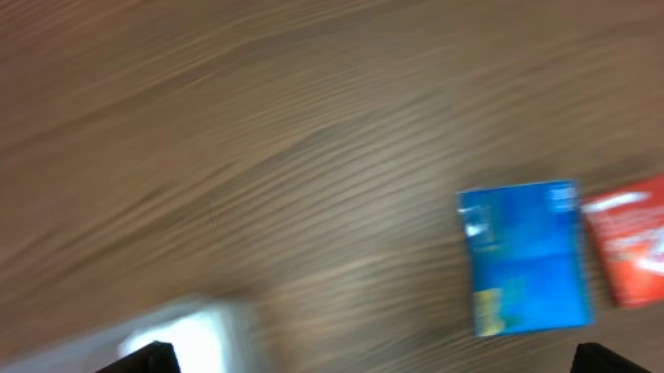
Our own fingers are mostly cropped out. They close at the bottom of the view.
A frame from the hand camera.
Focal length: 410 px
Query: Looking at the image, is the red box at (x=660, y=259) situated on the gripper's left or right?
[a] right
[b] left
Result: a
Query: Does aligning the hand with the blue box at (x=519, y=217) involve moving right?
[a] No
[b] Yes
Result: b
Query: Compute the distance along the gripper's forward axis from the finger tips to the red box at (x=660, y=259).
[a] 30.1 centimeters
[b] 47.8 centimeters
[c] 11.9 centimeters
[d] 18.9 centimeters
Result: d
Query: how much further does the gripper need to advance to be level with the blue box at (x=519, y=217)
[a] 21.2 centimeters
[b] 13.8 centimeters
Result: a
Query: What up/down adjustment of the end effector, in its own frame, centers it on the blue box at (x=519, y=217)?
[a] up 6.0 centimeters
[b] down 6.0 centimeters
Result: b
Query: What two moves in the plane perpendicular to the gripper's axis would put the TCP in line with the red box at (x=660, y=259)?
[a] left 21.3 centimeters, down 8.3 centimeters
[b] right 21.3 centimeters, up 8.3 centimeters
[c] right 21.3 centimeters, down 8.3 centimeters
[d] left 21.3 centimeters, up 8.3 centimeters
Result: c
